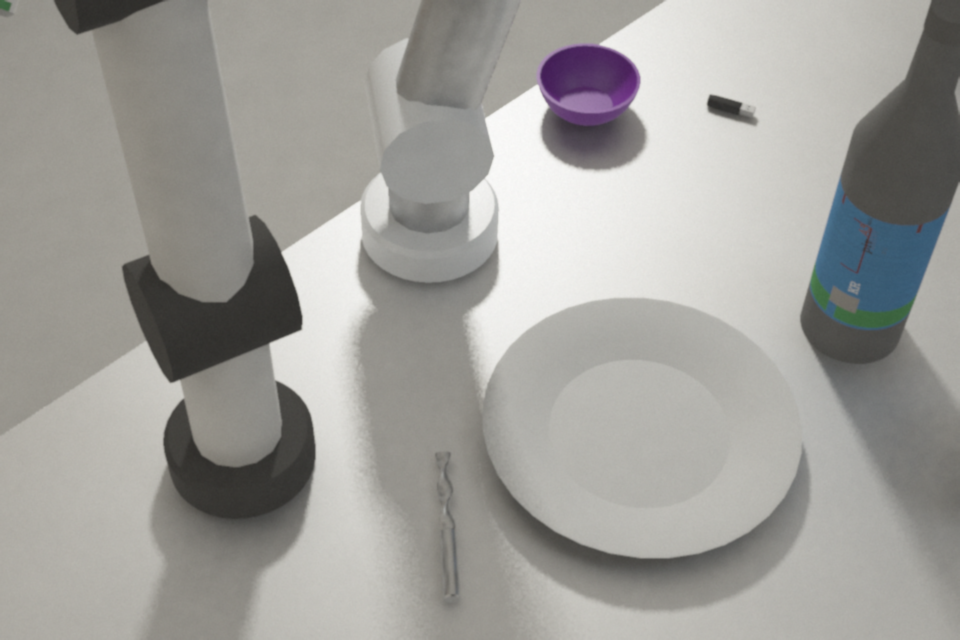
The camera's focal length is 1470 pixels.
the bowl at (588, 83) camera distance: 1.279 m
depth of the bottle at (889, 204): 0.968 m
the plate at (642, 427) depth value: 1.050 m
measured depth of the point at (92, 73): 2.329 m
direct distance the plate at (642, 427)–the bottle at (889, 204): 0.231 m
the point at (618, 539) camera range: 0.977 m
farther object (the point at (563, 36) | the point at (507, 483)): the point at (563, 36)
